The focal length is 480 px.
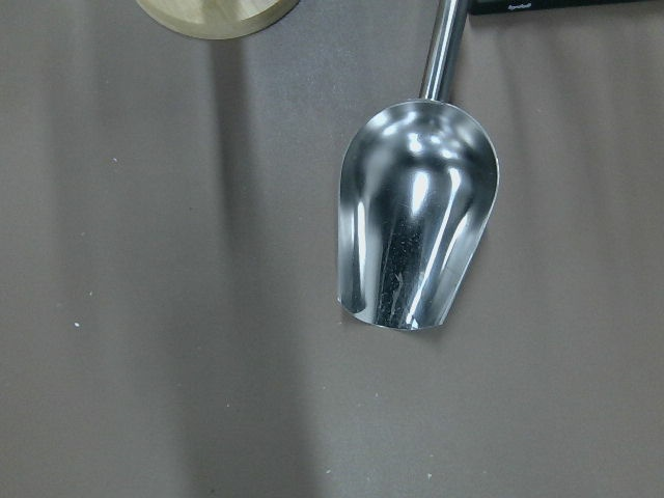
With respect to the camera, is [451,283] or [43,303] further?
[43,303]

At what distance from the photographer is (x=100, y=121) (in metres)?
0.35

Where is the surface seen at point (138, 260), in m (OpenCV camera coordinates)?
(-0.137, 0.010, 0.339)

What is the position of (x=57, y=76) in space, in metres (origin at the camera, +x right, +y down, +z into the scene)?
(-0.201, -0.125, 0.349)

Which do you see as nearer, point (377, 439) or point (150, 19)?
point (377, 439)

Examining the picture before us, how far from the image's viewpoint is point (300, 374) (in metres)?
0.33

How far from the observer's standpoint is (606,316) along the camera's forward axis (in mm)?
328

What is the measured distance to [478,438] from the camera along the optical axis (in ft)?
1.07

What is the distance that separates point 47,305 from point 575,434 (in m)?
0.38

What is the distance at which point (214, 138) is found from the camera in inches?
13.52

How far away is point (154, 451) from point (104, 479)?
1.55 inches

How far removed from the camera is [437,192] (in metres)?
0.31

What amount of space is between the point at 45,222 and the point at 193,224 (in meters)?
0.11

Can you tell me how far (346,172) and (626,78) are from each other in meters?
0.21

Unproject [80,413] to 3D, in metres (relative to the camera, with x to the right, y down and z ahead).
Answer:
(-0.175, 0.115, 0.332)

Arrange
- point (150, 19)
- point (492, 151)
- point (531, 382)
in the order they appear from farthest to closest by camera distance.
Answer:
point (150, 19) > point (531, 382) > point (492, 151)

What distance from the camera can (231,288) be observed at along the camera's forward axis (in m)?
0.34

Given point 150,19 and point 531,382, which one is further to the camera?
point 150,19

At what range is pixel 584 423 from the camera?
1.063 ft

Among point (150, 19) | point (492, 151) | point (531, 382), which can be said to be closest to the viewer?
point (492, 151)

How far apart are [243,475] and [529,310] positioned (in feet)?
0.74

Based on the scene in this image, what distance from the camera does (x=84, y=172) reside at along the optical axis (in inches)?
13.53

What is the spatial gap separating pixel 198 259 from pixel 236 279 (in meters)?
0.03
